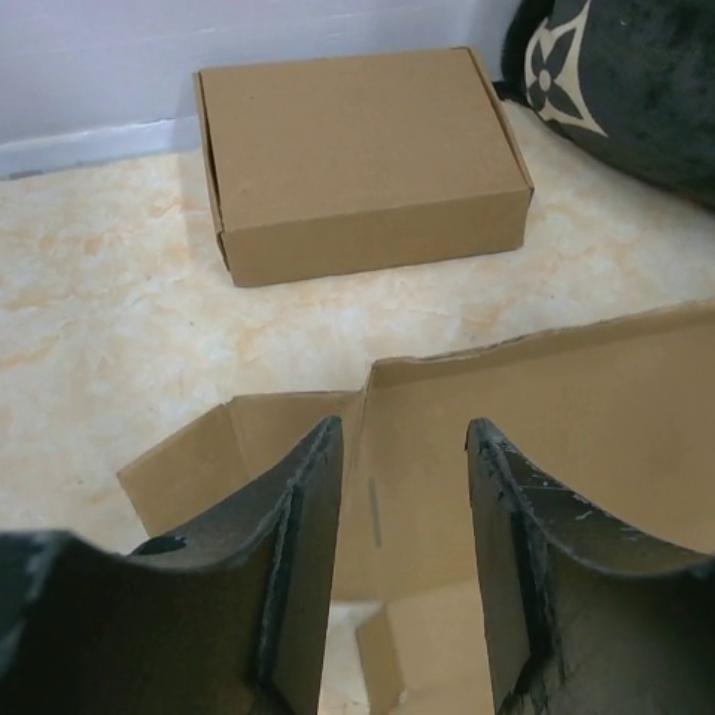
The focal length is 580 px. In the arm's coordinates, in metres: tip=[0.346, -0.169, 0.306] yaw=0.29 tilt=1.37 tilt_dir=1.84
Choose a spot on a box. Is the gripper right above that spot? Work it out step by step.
Box: pixel (349, 164)
Going straight down, the gripper lands at: (383, 579)
Error right in the image: about -0.038 m
Error up in the image: about 0.315 m
Image right, in the arm's axes = (cos(yaw), sin(yaw)) = (cos(0.29), sin(0.29)) = (0.958, 0.286)
Image up, in the arm's axes = (-sin(yaw), cos(yaw)) = (-0.286, 0.958)
Move = error right * image right + error up * image up = -0.038 * (0.958, 0.286) + 0.315 * (-0.286, 0.958) = (-0.126, 0.291) m
Goal = tip + move = (0.346, -0.169) + (-0.126, 0.291) = (0.220, 0.122) m
Distance to move = sqrt((-0.126)^2 + 0.291^2) = 0.317 m
Lined up (within 0.02 m)? 0.317 >= 0.02, so no
